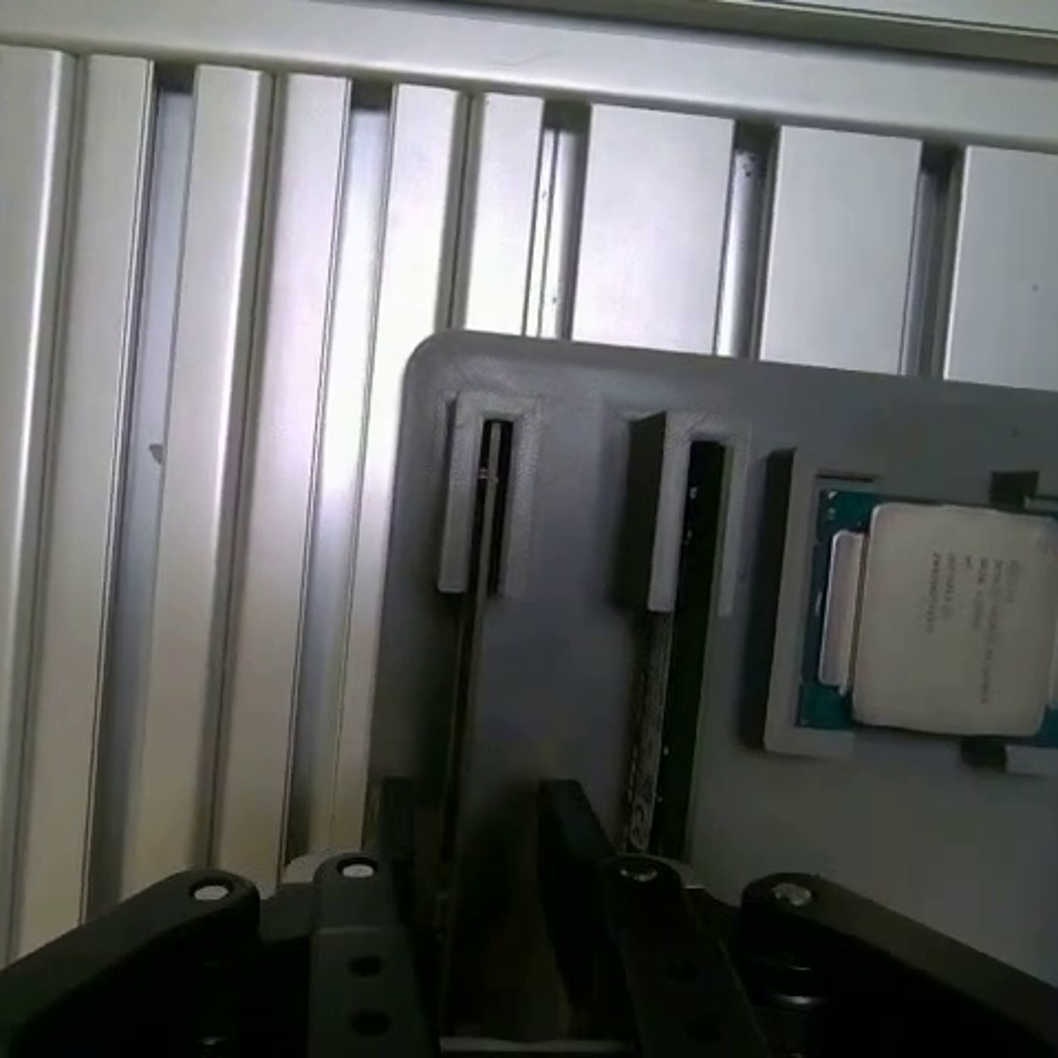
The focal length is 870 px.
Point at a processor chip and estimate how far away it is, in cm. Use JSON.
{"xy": [944, 618], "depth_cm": 16.0}
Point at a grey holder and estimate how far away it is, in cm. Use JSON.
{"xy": [591, 400], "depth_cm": 17.1}
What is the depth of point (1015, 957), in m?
0.175
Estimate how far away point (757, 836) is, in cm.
17.3
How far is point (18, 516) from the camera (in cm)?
17.9
